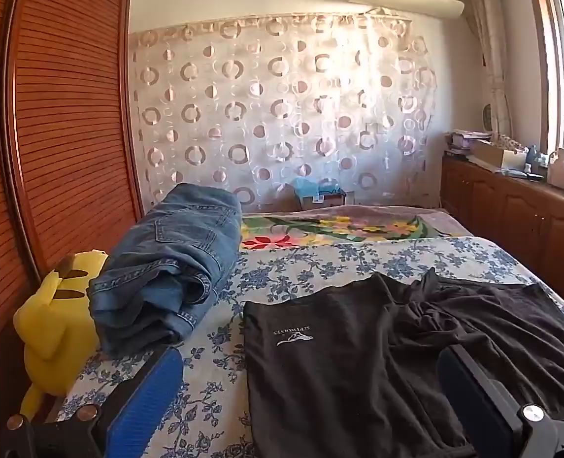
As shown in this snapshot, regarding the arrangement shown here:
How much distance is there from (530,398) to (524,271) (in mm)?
312

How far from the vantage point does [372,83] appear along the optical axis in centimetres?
199.7

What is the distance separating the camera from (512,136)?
1.718 m

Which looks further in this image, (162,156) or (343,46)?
(162,156)

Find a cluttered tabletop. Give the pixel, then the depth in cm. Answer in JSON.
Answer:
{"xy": [563, 195], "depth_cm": 109.0}

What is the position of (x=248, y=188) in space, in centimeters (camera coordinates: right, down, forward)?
(-25.1, -30.4, 226.0)

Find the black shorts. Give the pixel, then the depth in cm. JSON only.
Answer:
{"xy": [366, 377], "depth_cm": 24.8}

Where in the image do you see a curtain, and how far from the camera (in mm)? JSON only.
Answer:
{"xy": [282, 111], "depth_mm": 2083}

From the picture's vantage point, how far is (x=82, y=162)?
0.887 m

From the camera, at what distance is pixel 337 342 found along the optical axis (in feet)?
1.001

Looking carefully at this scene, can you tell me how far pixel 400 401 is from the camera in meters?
0.218

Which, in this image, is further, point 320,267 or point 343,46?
point 343,46

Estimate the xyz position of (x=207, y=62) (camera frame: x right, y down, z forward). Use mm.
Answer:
(-553, -1211, 1934)

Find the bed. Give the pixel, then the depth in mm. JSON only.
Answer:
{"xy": [198, 456], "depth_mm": 190}

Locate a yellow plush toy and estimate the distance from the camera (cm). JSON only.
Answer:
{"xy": [53, 323], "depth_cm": 48.0}

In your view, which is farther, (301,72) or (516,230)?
(301,72)

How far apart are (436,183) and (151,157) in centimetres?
224.1

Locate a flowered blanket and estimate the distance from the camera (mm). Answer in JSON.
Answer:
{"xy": [341, 224], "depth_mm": 1411}

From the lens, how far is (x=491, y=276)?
16.05 inches

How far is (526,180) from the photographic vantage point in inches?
53.94

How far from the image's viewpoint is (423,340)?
281 mm

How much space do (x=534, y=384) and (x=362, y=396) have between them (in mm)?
188

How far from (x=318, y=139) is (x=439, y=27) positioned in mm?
1422
